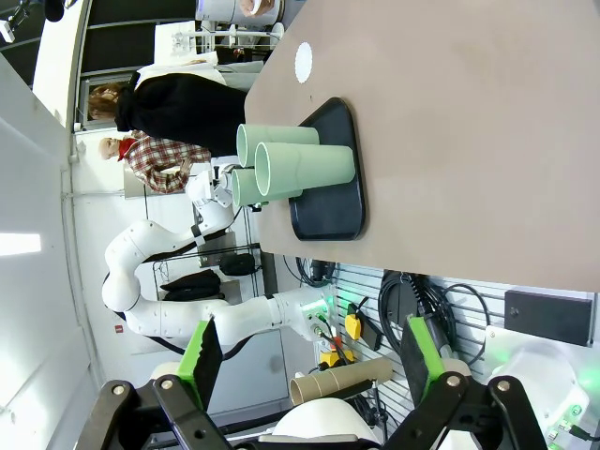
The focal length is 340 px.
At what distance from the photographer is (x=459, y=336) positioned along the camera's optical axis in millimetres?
571

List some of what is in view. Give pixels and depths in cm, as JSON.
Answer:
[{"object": "white disc", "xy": [305, 63], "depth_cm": 69.9}]

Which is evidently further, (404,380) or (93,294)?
(93,294)

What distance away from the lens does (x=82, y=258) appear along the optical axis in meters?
3.727

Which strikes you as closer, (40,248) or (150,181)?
(150,181)

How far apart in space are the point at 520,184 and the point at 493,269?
0.327ft

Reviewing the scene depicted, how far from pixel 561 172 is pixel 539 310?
24.8 cm

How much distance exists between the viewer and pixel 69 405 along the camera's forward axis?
8.381 ft

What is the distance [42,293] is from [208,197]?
112.84 inches

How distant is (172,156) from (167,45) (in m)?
1.381

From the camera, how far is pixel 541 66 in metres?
0.233

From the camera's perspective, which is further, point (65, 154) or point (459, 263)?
point (65, 154)

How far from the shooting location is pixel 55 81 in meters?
3.159

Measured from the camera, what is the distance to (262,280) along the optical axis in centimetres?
465.4

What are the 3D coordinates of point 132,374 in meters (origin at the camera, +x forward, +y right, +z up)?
(3.999, -2.293, -1.906)

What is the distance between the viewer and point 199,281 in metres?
4.044

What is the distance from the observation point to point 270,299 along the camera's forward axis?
1.071 meters

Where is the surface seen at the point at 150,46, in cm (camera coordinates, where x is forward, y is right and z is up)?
(374.5, -200.0, 252.8)
